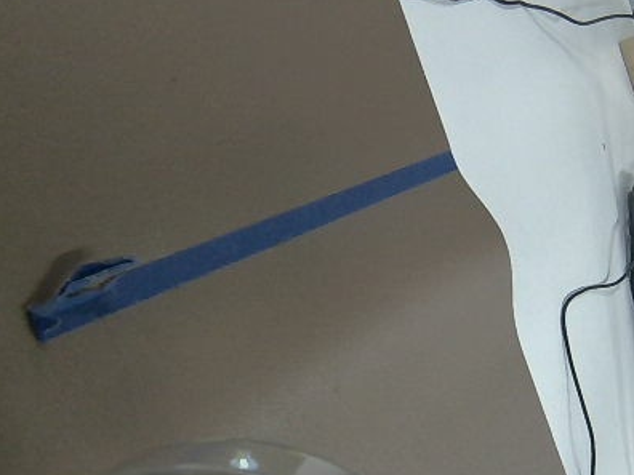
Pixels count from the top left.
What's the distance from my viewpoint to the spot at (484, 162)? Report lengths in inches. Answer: Roughly 23 in.
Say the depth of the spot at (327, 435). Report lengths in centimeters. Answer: Roughly 26 cm.
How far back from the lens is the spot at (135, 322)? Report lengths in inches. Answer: Roughly 9 in.
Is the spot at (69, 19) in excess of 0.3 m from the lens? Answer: No.
